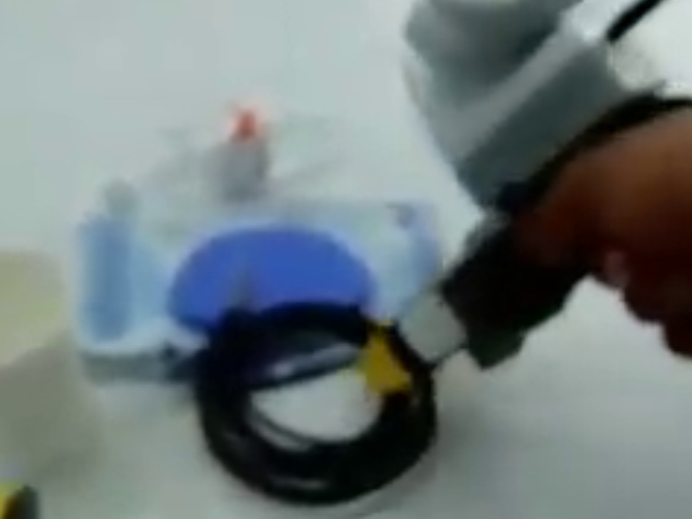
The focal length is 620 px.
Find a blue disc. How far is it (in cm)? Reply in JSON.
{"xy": [253, 268], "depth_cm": 33.8}
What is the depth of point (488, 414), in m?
0.288
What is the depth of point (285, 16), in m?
0.699
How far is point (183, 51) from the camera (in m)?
0.603
